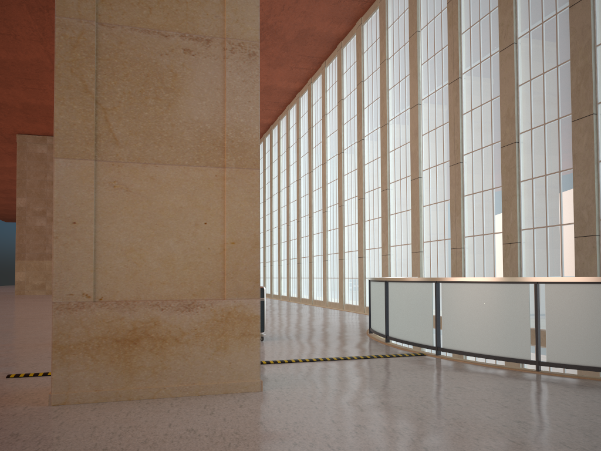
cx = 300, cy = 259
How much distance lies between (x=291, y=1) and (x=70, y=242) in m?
26.3

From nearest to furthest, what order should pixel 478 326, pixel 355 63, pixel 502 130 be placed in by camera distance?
pixel 478 326 → pixel 502 130 → pixel 355 63

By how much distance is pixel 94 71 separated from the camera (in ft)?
25.1

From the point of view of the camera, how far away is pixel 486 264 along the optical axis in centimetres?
1981

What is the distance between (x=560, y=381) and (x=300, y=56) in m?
32.6

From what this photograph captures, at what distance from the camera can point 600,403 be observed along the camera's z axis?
7.32 m

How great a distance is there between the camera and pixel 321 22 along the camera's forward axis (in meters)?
31.7

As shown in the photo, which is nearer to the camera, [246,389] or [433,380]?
[246,389]

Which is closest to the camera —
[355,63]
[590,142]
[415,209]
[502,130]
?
[590,142]

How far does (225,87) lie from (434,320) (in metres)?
17.5

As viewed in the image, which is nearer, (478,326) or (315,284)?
(478,326)

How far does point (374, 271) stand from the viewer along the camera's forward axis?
29.5 metres

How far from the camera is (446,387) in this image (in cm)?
841

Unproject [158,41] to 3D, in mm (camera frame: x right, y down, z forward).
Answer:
(-2181, -3332, 7957)

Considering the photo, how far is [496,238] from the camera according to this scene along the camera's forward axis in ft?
63.2

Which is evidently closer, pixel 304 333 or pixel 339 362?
pixel 339 362

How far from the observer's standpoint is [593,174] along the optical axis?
14.9 m

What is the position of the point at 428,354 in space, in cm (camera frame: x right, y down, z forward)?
(290, 216, 1175)

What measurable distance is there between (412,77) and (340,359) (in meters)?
18.3

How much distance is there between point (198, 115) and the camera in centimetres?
809

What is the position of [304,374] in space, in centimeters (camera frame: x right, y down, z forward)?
(7, 212, 959)

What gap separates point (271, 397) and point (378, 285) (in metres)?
7.63

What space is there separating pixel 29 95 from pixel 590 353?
156 ft
